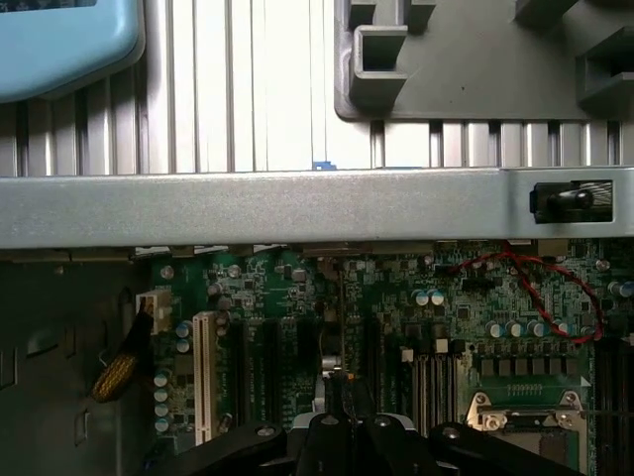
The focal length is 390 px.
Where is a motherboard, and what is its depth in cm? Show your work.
Pixel: (450, 342)
Edge pixels: (155, 357), (596, 357)
Apparent size = 596 - 155 = 441 px
Physical size ≈ 27.5 cm
Distance = focal length × physical size / apparent size = 390 × 27.5 / 441 = 24.3 cm
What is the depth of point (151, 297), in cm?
21.8
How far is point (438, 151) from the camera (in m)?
0.262
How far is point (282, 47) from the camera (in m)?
0.260
